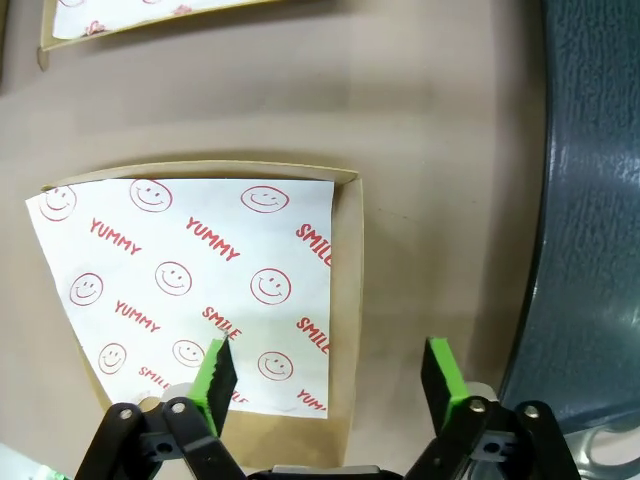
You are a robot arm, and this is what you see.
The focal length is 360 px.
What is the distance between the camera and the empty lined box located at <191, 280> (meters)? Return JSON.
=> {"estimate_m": 0.157}
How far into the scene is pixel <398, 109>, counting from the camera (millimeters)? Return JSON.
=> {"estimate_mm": 131}
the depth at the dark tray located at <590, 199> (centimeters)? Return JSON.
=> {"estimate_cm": 12.8}
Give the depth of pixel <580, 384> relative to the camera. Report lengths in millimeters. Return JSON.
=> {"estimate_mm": 161}
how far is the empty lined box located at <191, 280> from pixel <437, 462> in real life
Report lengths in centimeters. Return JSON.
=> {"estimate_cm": 12.7}
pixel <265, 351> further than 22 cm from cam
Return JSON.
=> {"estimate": false}
